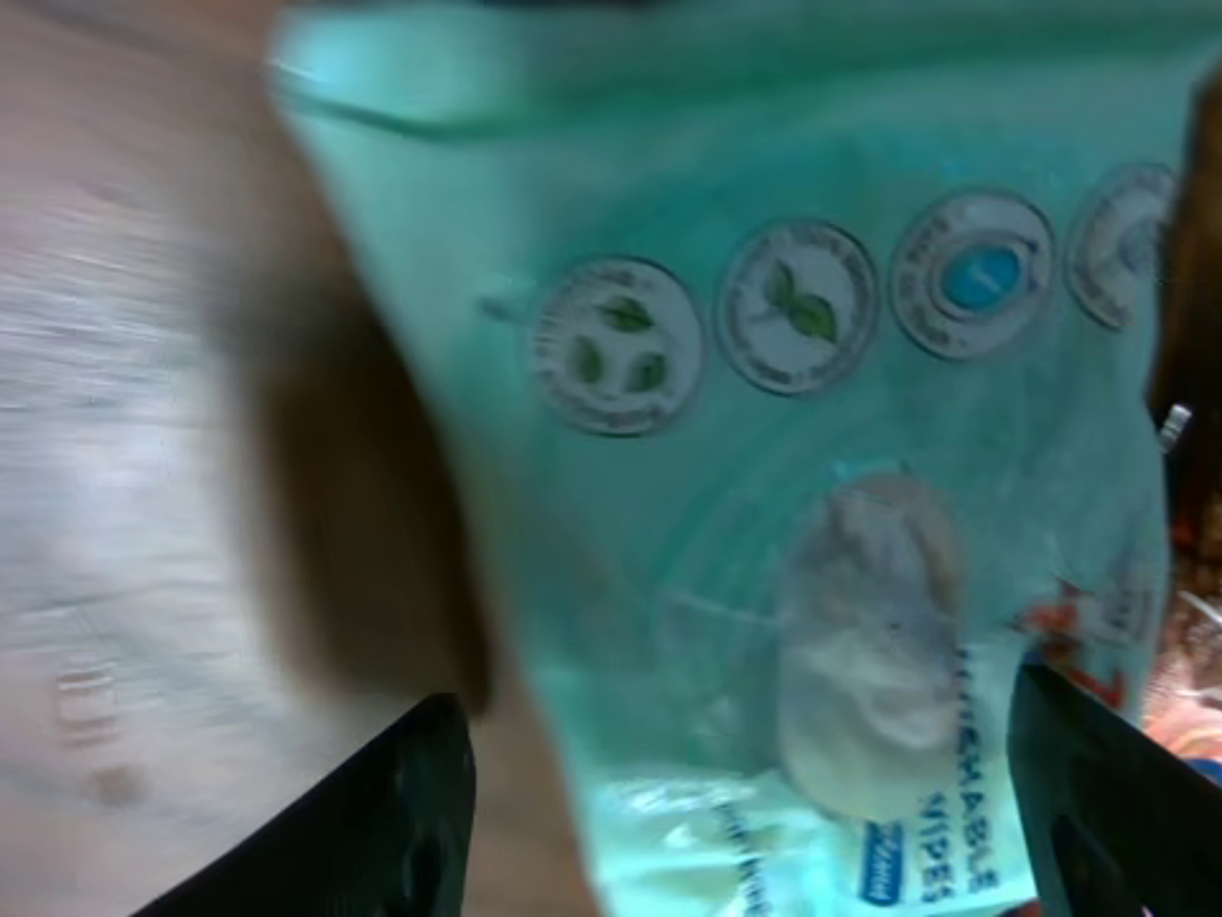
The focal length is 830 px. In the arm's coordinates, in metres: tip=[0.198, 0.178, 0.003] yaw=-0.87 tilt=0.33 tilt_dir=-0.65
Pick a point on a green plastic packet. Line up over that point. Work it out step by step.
Green plastic packet: pixel (754, 227)
Going straight down, the gripper lands at: (718, 758)
Offset right in the image ≈ 0.001 m
Offset up in the image ≈ 0.060 m
Image right, in the arm's axes = (cos(yaw), sin(yaw)) = (cos(-0.87), sin(-0.87)) = (0.645, -0.764)
Image up, in the arm's axes = (-sin(yaw), cos(yaw)) = (0.764, 0.645)
Move = offset right × image right + offset up × image up = 0.001 × (0.645, -0.764) + 0.060 × (0.764, 0.645) = (0.046, 0.038) m
Target = tip + move = (0.198, 0.178) + (0.046, 0.038) = (0.244, 0.216) m
Length of the move = √(0.046² + 0.038²) = 0.060 m
Lined up already (within 0.02 m)? 0.060 ≥ 0.02, so no
